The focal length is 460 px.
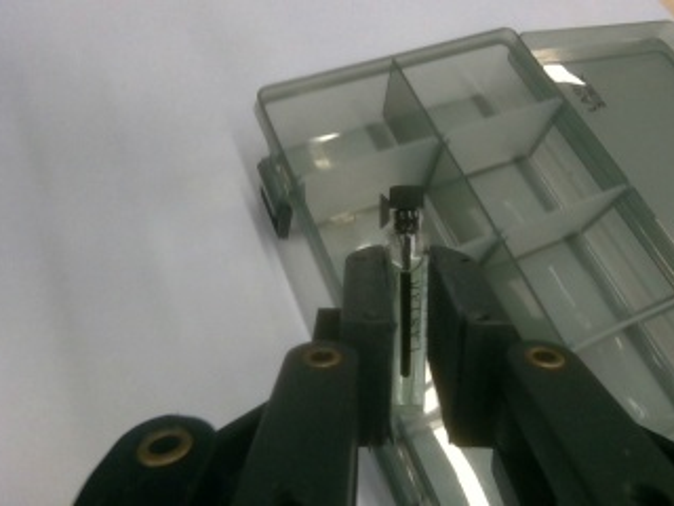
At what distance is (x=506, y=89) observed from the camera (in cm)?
23.8

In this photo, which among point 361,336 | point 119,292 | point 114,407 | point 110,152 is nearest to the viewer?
point 361,336

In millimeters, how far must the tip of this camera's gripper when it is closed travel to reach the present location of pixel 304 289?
95

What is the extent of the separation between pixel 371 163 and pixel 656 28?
0.741ft

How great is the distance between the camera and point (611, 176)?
18.9cm

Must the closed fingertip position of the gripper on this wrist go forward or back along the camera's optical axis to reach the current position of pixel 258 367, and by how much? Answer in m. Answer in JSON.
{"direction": "forward", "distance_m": 0.075}

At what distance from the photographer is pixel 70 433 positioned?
0.573 feet

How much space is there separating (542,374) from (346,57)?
241mm

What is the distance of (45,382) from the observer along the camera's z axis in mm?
182

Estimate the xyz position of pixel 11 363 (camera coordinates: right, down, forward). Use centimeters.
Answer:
(-12.7, 4.3, 18.5)

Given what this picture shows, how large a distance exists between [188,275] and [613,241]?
0.199 metres

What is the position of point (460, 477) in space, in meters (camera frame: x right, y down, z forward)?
(0.047, 0.085, 0.171)

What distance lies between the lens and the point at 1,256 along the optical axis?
0.671ft

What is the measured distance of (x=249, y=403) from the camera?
0.593 ft

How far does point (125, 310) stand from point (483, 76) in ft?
0.682

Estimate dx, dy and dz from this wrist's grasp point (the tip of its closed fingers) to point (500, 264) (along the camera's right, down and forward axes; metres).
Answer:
(0.049, -0.002, 0.065)

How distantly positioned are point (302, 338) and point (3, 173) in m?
0.161

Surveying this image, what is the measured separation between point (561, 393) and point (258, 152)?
0.654 feet

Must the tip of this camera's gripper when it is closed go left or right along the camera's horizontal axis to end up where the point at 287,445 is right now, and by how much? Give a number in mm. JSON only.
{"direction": "left", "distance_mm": 21}

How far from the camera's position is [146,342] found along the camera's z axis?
19.0 cm

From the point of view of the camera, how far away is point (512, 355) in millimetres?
67

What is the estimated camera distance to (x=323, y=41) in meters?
0.269

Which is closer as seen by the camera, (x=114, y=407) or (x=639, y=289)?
(x=114, y=407)

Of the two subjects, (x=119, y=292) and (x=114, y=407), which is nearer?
(x=114, y=407)

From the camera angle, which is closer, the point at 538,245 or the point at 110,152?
the point at 538,245

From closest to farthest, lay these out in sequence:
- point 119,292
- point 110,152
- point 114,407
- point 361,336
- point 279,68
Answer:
point 361,336 → point 114,407 → point 119,292 → point 110,152 → point 279,68

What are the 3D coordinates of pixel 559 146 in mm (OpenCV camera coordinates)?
(117, -56, 234)
